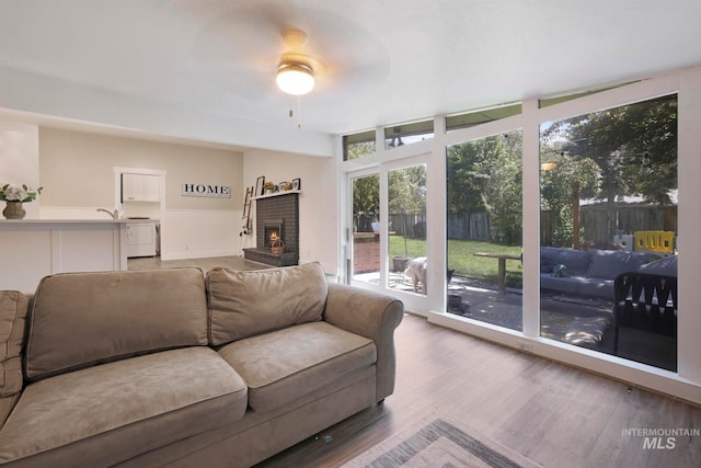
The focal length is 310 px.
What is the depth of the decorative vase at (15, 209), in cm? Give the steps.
Endpoints: (2, 211), (25, 211)
Actual span ≈ 22.2 cm
Span in the image = 25 - 2 = 23 px
Distance from the camera = focal length × actual span / span in the image = 310 × 22.2 / 23 = 299.2 cm
